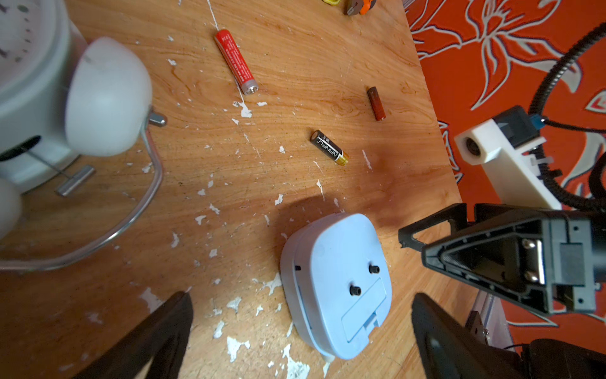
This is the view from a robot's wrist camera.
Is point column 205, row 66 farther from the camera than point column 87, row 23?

yes

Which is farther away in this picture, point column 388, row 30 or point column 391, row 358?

Farther: point column 388, row 30

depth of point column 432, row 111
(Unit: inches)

The depth is 21.1 inches.

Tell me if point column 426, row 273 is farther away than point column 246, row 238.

yes

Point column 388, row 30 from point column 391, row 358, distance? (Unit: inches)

Straight line: 21.4 inches.

